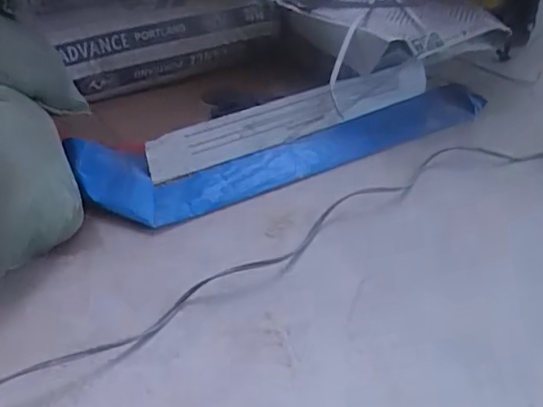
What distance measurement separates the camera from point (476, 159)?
0.91m

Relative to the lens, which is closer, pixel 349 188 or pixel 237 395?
pixel 237 395

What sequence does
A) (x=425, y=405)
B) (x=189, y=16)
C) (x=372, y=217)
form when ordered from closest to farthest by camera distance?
(x=425, y=405) → (x=372, y=217) → (x=189, y=16)

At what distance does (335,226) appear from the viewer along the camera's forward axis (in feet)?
2.61

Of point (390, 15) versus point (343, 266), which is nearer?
point (343, 266)

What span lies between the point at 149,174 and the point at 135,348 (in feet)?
1.00

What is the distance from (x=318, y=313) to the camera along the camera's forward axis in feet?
2.22

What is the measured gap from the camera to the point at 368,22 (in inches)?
38.52

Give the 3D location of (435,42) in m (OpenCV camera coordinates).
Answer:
(0.274, -0.268, 0.933)

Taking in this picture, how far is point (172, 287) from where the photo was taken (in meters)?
0.69

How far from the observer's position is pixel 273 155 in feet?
2.96

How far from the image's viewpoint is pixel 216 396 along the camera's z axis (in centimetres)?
58.6

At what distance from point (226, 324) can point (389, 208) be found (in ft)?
1.04

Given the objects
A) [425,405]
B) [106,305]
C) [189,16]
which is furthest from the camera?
[189,16]

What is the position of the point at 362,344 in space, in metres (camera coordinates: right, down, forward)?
(0.106, 0.164, 0.649)

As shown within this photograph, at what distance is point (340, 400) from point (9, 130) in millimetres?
491

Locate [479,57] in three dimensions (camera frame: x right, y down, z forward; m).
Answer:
(0.435, -0.306, 1.172)

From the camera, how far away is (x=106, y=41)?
3.049 feet

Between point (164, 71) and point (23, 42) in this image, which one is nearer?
point (23, 42)

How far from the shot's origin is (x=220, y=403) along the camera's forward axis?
0.58 m

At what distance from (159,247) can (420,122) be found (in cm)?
54.4

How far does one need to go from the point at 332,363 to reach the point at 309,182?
0.32 m

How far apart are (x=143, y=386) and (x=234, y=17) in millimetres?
627
